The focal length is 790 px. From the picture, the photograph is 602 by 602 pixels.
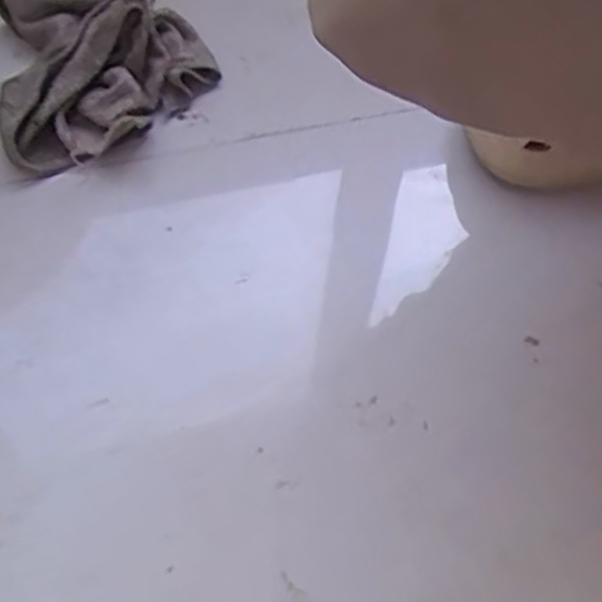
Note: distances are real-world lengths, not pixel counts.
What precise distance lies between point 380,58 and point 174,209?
295 millimetres

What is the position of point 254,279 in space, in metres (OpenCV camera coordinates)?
(-0.027, -0.012, 0.449)

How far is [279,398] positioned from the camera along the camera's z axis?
0.413m

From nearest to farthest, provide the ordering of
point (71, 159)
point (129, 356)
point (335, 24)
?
point (335, 24) → point (129, 356) → point (71, 159)

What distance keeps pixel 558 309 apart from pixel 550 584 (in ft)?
0.492

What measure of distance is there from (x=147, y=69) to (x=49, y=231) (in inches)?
5.30

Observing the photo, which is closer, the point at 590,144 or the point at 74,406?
the point at 590,144

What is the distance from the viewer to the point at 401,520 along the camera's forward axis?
384mm

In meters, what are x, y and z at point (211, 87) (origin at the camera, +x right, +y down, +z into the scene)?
(-0.060, -0.143, 0.524)

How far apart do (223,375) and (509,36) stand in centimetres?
26.6

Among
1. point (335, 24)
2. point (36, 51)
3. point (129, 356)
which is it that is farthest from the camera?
point (36, 51)

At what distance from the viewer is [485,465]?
39.9cm

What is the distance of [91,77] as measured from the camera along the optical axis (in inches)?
19.45

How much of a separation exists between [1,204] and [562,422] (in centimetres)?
34.1

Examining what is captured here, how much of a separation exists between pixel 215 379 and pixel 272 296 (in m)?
0.060

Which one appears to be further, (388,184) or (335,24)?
(388,184)

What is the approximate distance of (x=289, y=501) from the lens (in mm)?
384

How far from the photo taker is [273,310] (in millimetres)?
439

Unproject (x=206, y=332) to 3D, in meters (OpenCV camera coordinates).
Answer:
(-0.051, 0.017, 0.428)

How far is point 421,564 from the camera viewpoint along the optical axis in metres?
0.373

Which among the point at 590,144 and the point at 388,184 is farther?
the point at 388,184

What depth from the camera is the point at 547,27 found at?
0.626 ft

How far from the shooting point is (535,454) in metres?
0.402
